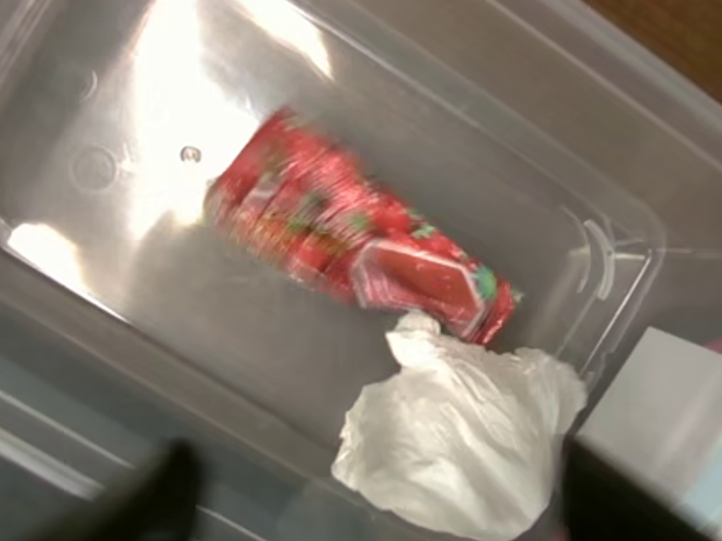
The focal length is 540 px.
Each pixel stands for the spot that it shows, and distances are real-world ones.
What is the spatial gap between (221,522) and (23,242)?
0.525ft

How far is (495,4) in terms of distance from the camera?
151 mm

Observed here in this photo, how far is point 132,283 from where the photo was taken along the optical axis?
0.250 m

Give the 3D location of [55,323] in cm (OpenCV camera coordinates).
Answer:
(-14.1, 2.4, 25.0)

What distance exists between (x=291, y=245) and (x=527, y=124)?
0.120 m

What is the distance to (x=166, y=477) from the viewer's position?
0.078m

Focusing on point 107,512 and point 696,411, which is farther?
point 696,411

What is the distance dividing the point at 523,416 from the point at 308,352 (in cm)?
10.2

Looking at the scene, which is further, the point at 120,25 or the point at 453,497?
the point at 120,25

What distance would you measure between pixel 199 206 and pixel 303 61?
0.081m

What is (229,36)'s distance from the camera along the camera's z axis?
243 millimetres

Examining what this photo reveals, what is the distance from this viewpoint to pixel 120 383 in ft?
0.828

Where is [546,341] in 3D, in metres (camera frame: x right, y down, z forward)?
(0.090, 0.034, 0.255)

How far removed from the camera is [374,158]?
0.247 metres

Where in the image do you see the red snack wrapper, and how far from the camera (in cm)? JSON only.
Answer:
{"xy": [346, 224], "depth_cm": 22.9}

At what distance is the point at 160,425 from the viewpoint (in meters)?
0.254

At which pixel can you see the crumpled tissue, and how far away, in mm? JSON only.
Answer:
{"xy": [454, 430], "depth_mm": 201}

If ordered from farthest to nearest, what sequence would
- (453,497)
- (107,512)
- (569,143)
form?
(569,143) > (453,497) > (107,512)

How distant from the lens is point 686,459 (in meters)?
0.167
